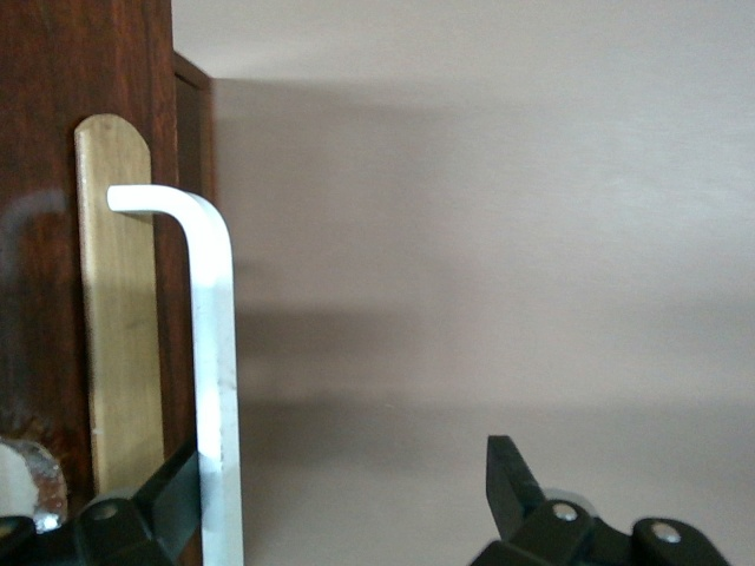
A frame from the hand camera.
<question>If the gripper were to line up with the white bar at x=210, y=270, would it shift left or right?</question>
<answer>Left.</answer>
